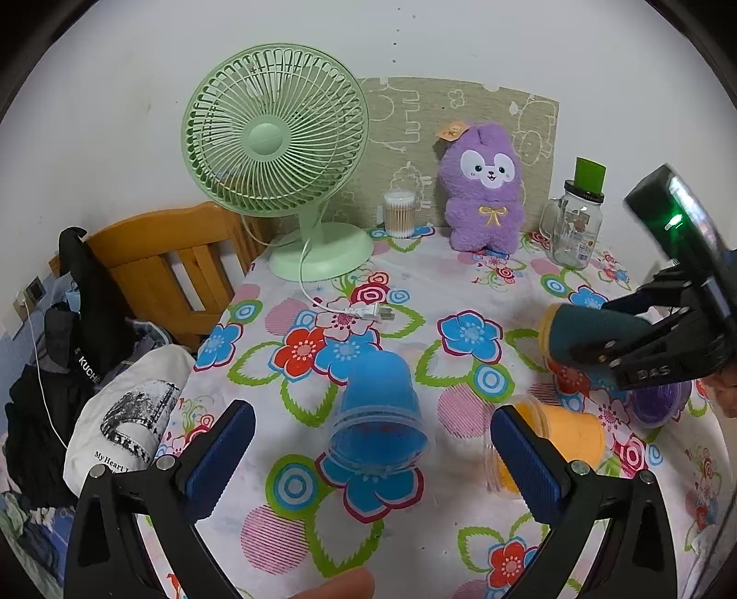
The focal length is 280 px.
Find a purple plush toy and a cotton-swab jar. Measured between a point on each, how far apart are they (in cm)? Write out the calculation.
Purple plush toy: at (479, 169), depth ≈ 36.5 cm
Cotton-swab jar: at (397, 200), depth ≈ 44.1 cm
Difference across the image ≈ 12.5 cm
Depth difference = 44.1 - 36.5 = 7.6 cm
Distance = sqrt(difference across the image^2 + depth difference^2) = sqrt(12.5^2 + 7.6^2) = 14.6 cm
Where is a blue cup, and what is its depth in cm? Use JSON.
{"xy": [377, 435], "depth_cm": 22.1}
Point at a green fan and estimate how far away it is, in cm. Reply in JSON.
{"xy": [275, 127], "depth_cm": 22.3}
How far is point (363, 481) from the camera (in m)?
0.20
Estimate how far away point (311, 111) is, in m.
0.23
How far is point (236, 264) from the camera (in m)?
0.57
